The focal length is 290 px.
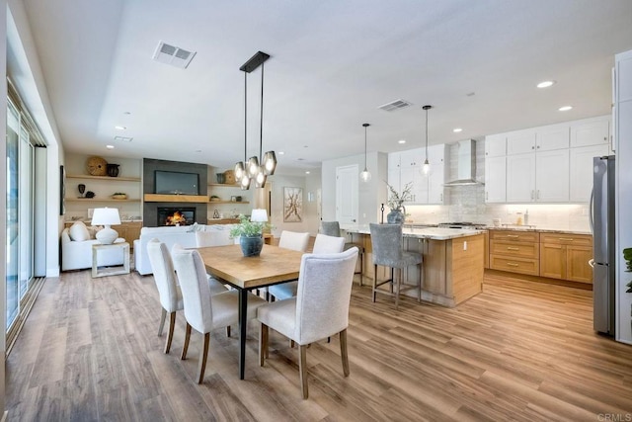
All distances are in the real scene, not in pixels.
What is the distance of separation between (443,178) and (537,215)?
1.74 meters

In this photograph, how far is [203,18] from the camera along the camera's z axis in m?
2.08

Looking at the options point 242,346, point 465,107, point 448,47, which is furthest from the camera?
point 465,107

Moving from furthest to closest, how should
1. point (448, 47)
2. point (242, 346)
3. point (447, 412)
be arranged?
point (448, 47) → point (242, 346) → point (447, 412)

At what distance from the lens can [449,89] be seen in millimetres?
3268

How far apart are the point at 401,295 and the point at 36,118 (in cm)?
520

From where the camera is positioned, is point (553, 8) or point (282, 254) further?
point (282, 254)

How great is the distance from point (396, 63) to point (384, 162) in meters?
4.38

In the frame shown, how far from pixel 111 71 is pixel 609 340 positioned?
5.35 m

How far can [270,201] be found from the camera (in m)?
11.0

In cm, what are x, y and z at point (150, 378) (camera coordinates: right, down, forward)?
(-117, 118, 205)

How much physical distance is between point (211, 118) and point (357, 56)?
2.65m

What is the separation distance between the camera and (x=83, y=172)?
761 centimetres

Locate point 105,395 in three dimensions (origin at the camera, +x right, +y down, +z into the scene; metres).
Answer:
(-1.34, 1.18, 1.86)

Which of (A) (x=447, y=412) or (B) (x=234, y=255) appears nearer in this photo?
(A) (x=447, y=412)

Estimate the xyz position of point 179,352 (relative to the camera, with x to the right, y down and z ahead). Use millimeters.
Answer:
(-1139, 1176, 2430)

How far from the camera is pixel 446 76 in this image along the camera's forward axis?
9.68 feet

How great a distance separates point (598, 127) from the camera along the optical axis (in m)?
4.26

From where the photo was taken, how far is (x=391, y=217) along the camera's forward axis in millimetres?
4004

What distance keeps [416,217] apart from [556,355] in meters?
4.57

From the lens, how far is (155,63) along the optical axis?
275 cm

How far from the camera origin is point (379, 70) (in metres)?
2.85
